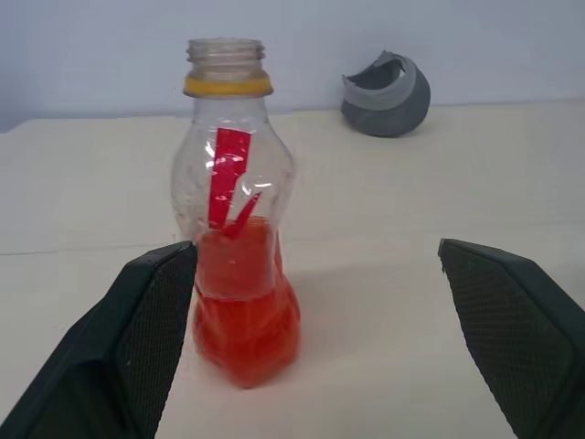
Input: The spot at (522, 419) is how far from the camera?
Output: The spot at (522, 419) sits about 0.069m away.
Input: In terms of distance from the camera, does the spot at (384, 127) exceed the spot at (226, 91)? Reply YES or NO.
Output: YES
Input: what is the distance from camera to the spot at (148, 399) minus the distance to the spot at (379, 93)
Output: Approximately -0.397m.
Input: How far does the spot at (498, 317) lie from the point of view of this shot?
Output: Its depth is about 0.075m.
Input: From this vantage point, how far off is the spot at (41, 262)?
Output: 0.270m or so.
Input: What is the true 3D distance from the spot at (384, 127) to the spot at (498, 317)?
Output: About 0.431m apart.
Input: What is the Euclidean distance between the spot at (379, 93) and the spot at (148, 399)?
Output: Around 0.466m.
